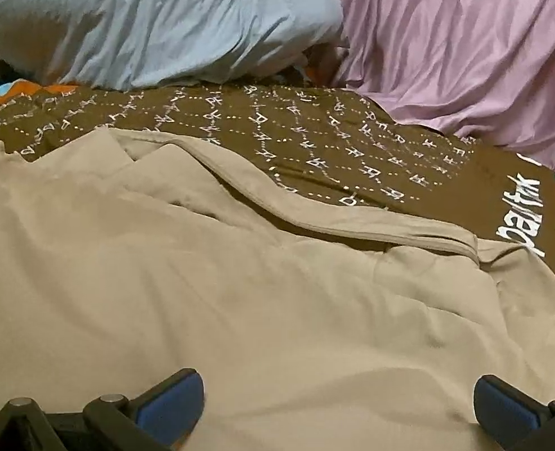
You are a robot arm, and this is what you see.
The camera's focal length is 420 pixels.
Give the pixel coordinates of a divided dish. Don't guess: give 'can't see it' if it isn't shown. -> can't see it
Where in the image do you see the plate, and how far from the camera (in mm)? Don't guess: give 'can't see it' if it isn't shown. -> can't see it
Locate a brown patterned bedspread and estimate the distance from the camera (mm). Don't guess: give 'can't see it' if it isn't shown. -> (311, 137), 655 mm
